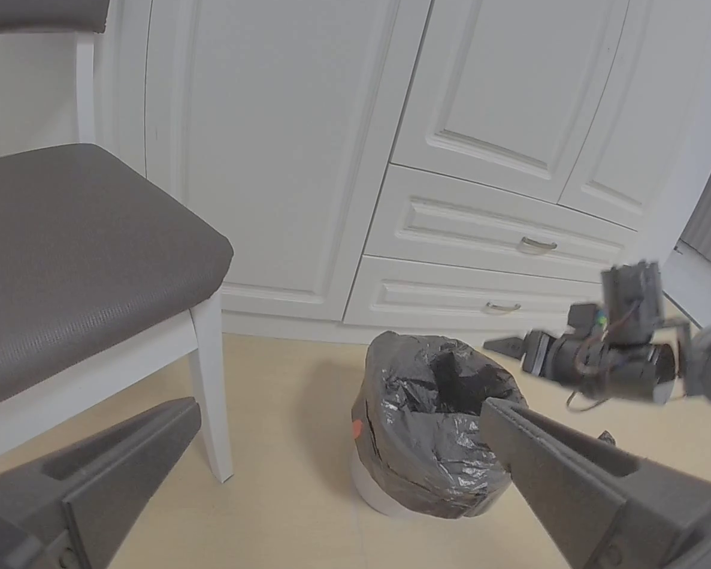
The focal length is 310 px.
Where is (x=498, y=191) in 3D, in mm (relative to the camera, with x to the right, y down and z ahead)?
(276, -173, 550)

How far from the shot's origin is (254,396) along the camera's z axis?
1.910 ft

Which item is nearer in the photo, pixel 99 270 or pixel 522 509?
pixel 99 270

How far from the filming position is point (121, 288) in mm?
148

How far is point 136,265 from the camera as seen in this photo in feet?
0.54

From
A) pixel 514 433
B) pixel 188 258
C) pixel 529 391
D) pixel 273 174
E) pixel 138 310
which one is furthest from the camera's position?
pixel 529 391

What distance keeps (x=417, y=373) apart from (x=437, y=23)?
0.51m

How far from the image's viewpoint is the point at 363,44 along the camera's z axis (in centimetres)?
36.5

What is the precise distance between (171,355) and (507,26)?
24.37 inches

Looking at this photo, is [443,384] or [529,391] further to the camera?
[529,391]

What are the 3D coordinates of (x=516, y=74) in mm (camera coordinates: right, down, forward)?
(276, -342, 414)

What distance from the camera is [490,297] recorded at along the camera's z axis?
2.386 ft

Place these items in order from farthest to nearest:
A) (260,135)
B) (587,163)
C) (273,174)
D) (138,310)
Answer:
(587,163)
(273,174)
(260,135)
(138,310)

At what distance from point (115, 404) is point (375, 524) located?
50.5 cm

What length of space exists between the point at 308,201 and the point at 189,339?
1.117 feet

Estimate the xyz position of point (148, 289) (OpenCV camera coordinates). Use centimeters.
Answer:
(-11.8, 0.5, 15.6)

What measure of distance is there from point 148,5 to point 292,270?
50.6 centimetres

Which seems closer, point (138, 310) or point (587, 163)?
point (138, 310)

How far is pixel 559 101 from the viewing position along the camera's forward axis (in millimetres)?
450

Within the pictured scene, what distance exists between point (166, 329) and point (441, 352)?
1.269 ft

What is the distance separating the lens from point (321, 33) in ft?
1.14

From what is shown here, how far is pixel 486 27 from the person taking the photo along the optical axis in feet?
1.19

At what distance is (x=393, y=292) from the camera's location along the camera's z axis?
665 mm
